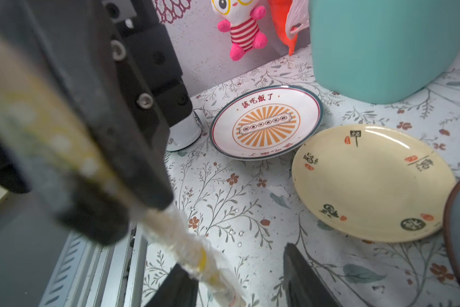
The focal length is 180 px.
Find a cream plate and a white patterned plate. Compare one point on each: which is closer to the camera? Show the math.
Cream plate: at (375, 182), depth: about 21.1 cm
White patterned plate: at (268, 121), depth: about 34.6 cm
Depths: 21.1 < 34.6
Closer: cream plate
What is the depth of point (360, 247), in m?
0.175
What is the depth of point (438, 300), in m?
0.139
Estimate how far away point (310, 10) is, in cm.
30.3
